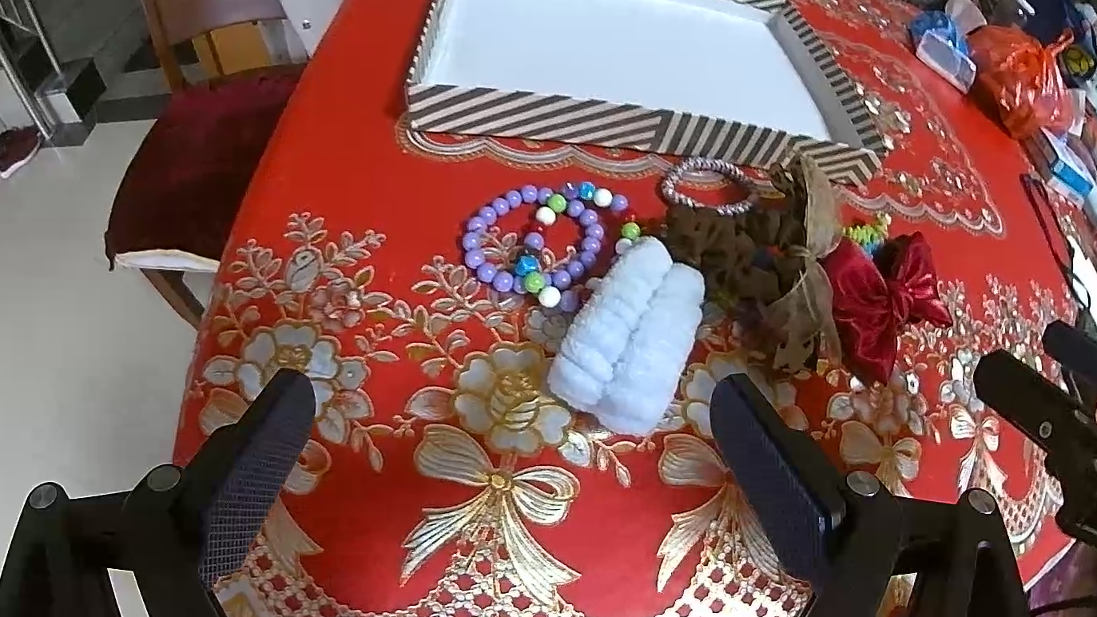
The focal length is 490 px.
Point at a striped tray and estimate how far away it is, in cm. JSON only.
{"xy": [666, 72], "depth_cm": 34.7}
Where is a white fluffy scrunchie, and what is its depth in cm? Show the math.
Position in the image: (618, 368)
Edge pixels: (583, 308), (685, 361)
Span in the image = √((685 - 583)² + (361 - 308)²) = 115 px
Real span ≈ 4.6 cm
Distance = focal length × real span / span in the image = 490 × 4.6 / 115 = 19.6 cm
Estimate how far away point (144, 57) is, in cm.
160.0
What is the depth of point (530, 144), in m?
0.29
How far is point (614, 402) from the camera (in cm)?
17.6
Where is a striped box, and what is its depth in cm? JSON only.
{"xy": [852, 155], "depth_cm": 27.2}
